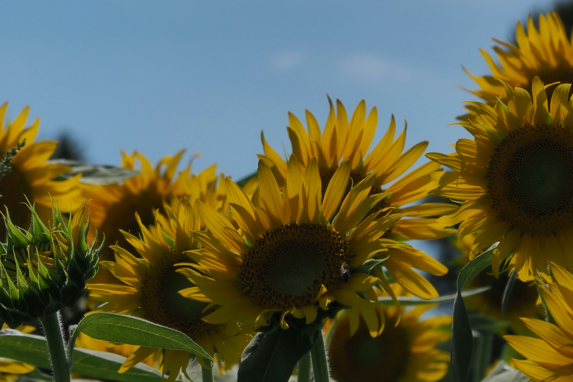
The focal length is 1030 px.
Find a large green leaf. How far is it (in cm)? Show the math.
Pixel: (134, 333)
Edges: (78, 324), (209, 357)
Apparent span = √((209 - 78)² + (357 - 324)²) = 135 px
True span ≈ 10.1 cm
Distance = focal length · true span / apparent span = 1030 · 10.1 / 135 = 77.1 cm
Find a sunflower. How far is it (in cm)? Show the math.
Pixel: (291, 251)
Edges: (181, 291), (398, 217)
Apparent span = √((398 - 181)² + (291 - 217)²) = 229 px
True span ≈ 18.2 cm
Distance = focal length · true span / apparent span = 1030 · 18.2 / 229 = 81.9 cm
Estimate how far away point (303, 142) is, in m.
1.011
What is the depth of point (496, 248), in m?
0.929
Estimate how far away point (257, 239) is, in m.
0.830
